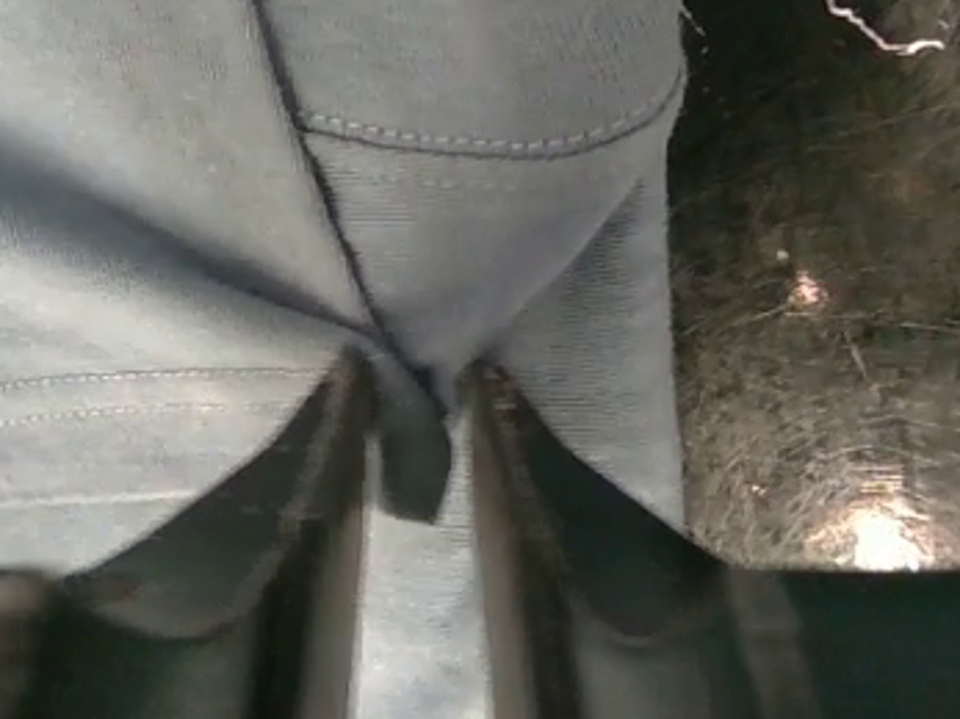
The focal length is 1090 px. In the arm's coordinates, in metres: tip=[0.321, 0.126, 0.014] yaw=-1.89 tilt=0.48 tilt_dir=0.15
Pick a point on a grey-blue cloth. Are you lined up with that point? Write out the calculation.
Grey-blue cloth: pixel (95, 4)
Spot straight below the gripper: (416, 390)
Gap right in the image ≈ -0.037 m
Gap up in the image ≈ 0.053 m
Image right, in the arm's axes = (cos(yaw), sin(yaw)) = (cos(-1.89), sin(-1.89)) = (-0.314, -0.949)
Image up, in the arm's axes = (-sin(yaw), cos(yaw)) = (0.949, -0.314)
Move = gap right * image right + gap up * image up = -0.037 * (-0.314, -0.949) + 0.053 * (0.949, -0.314) = (0.062, 0.018) m
New position = tip + move = (0.321, 0.126) + (0.062, 0.018) = (0.383, 0.144) m
Distance to move = sqrt(0.062^2 + 0.018^2) = 0.065 m
Lined up (within 0.02 m)? 0.065 >= 0.02, so no
